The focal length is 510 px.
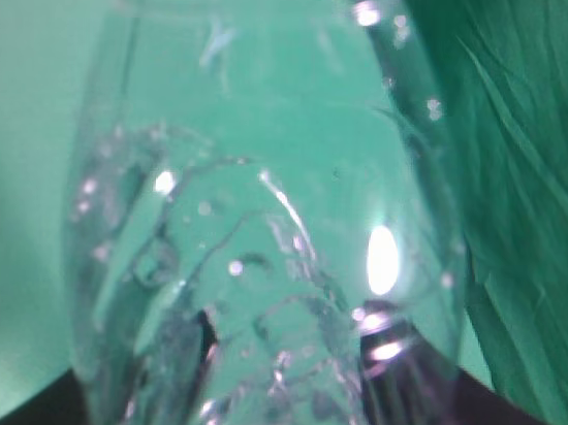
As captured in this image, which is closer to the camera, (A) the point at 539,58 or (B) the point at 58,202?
(B) the point at 58,202

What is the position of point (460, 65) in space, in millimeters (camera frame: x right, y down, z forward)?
(141, -118, 407)

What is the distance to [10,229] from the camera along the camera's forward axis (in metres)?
0.175

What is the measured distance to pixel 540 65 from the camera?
0.373m

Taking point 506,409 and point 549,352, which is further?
point 549,352

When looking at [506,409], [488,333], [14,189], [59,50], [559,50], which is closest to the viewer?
[506,409]

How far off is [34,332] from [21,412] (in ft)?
0.363

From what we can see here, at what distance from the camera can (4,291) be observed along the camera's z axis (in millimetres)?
169

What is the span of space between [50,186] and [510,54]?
342mm

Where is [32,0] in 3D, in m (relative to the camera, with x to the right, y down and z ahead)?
(-0.103, -0.087, 0.201)

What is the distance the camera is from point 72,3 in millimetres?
215

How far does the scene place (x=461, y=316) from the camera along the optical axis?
0.388 m

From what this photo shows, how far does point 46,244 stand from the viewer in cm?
18.2

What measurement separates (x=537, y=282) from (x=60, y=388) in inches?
14.82

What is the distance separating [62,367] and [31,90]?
10.4cm

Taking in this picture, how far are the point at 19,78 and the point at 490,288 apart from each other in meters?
0.356

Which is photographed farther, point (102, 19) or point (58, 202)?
point (102, 19)

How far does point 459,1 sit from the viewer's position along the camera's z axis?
0.406m

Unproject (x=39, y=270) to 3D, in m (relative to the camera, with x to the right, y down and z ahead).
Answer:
(-0.086, 0.020, 0.178)

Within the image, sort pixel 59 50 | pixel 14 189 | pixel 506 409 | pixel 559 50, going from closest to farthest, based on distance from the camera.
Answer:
pixel 506 409 → pixel 14 189 → pixel 59 50 → pixel 559 50

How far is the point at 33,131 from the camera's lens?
0.619 ft

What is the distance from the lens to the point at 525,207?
0.386 meters
